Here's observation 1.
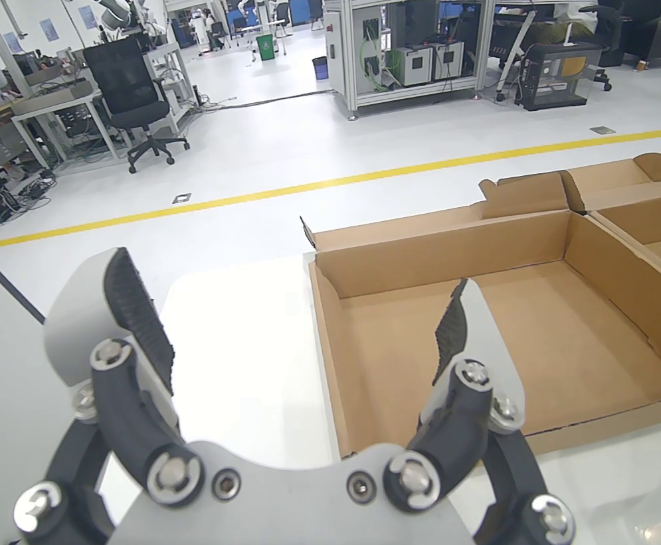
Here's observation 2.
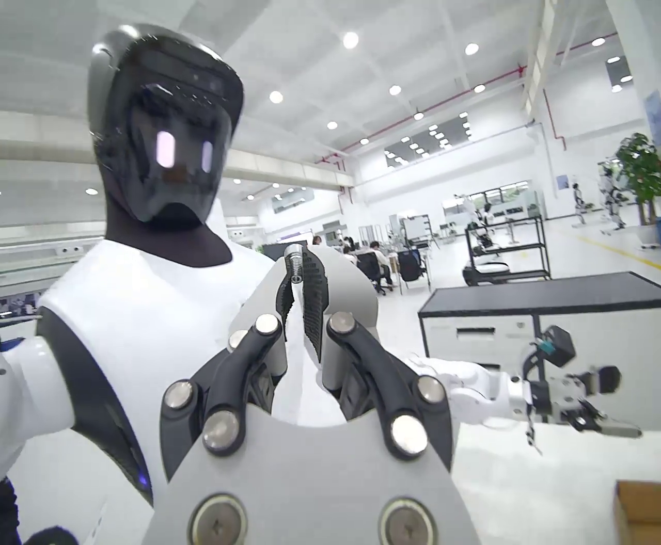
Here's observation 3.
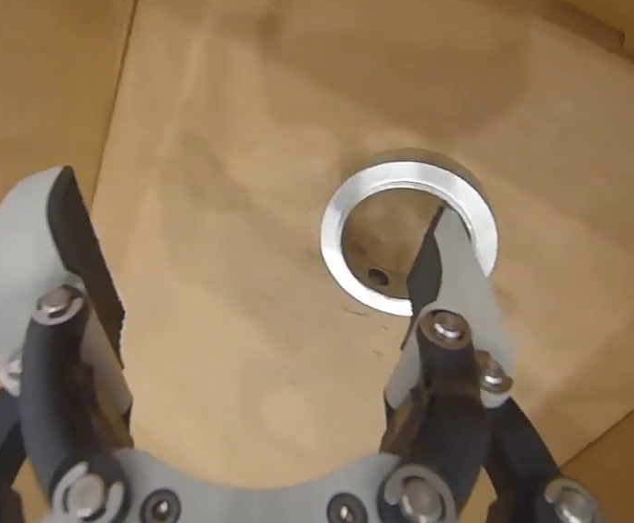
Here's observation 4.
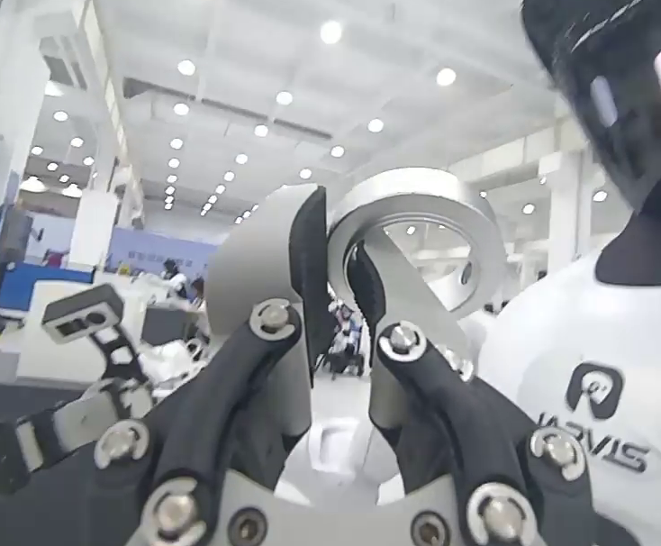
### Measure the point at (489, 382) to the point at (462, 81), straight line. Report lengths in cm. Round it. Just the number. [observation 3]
8

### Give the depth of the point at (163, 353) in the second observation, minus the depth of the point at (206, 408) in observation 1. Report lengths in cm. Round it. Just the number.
-10

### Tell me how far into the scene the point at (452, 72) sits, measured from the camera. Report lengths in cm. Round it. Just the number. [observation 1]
296

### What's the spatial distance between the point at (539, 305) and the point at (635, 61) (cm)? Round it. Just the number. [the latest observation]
19

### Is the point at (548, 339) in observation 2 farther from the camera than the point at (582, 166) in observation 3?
Yes

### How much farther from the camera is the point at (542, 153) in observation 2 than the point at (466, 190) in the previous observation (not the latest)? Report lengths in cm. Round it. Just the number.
382

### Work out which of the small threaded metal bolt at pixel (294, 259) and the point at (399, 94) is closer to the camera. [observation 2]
small threaded metal bolt at pixel (294, 259)

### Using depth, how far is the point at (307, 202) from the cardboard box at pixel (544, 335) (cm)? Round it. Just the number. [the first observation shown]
178

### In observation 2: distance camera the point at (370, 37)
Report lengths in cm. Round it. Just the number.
324

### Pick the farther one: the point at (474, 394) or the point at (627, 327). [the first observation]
point at (627, 327)

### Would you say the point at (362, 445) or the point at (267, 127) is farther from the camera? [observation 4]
point at (267, 127)

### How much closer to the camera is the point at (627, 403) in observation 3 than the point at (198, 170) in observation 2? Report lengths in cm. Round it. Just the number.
16

